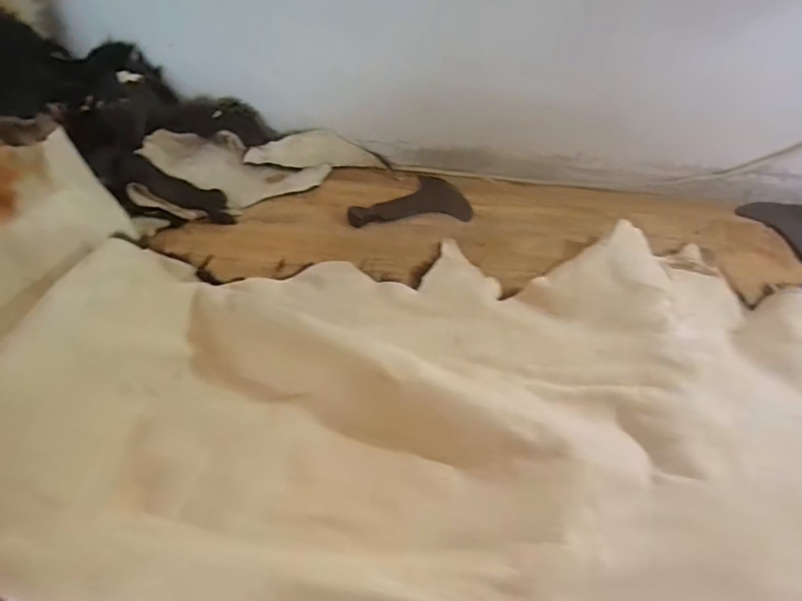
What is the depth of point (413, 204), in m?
0.661
